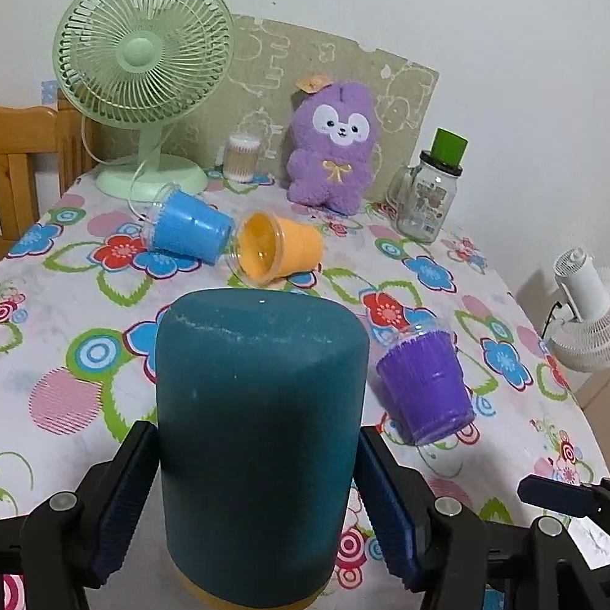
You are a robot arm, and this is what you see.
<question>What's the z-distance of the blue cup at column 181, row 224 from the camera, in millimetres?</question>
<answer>~366 mm</answer>
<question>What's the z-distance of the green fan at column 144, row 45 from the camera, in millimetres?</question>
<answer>~313 mm</answer>
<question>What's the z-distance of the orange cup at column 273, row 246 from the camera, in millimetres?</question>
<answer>~385 mm</answer>
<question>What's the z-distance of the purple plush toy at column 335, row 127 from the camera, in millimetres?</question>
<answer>~505 mm</answer>
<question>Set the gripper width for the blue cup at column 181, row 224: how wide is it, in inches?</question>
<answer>~2.4 in</answer>
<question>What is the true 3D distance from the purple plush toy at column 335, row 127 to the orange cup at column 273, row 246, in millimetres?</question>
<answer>~273 mm</answer>
